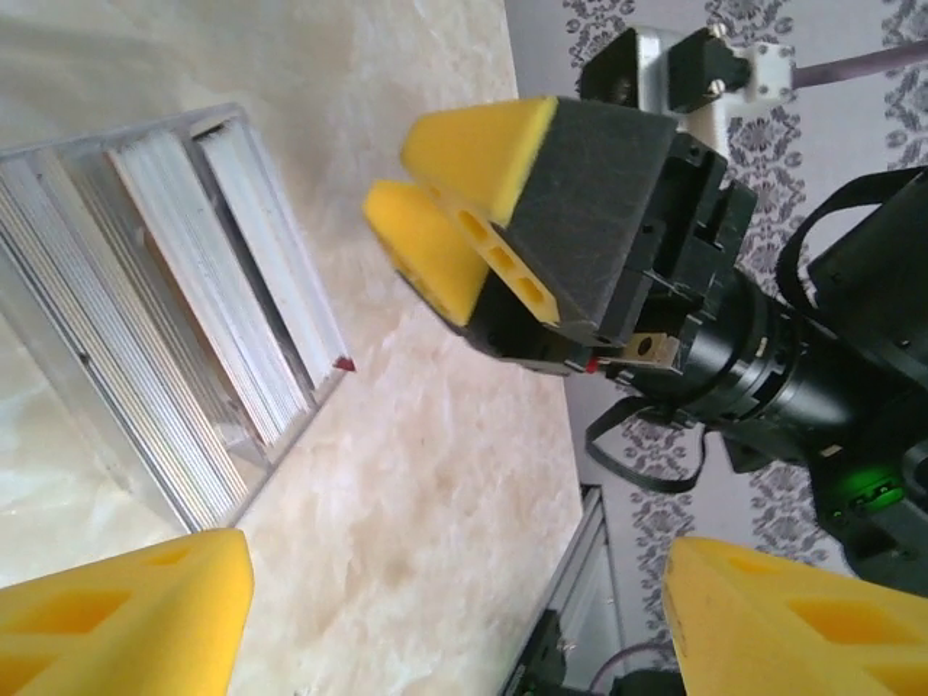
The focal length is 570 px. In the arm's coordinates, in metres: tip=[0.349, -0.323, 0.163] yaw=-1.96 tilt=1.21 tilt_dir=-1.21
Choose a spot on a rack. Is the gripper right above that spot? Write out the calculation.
Rack: at (87, 421)
Going straight down, the gripper lands at: (3, 527)
Offset right in the image ≈ 0.017 m
Offset up in the image ≈ 0.032 m
Image right, in the arm's axes = (cos(yaw), sin(yaw)) = (cos(-1.96), sin(-1.96)) = (-0.379, -0.925)
Image up, in the arm's axes = (-sin(yaw), cos(yaw)) = (0.925, -0.379)
Move = offset right × image right + offset up × image up = 0.017 × (-0.379, -0.925) + 0.032 × (0.925, -0.379) = (0.023, -0.028) m
New position = tip + move = (0.349, -0.323) + (0.023, -0.028) = (0.372, -0.351) m
Length of the move = √(0.023² + (-0.028)²) = 0.036 m
Lined up (within 0.02 m)? 0.036 ≥ 0.02, so no
